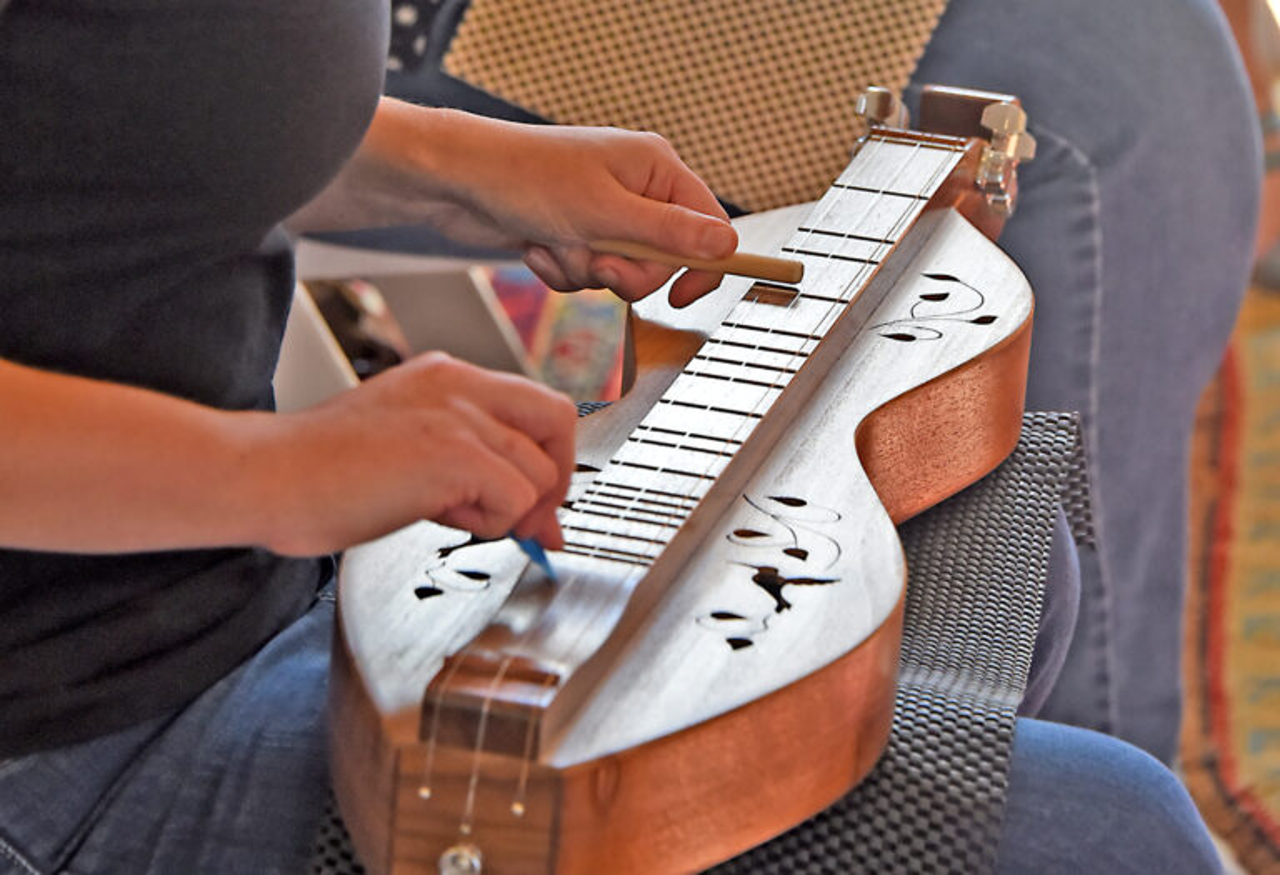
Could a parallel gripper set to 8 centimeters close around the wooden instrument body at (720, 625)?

no

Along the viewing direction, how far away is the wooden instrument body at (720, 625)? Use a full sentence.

The wooden instrument body at (720, 625) is at a depth of 38.6 inches.

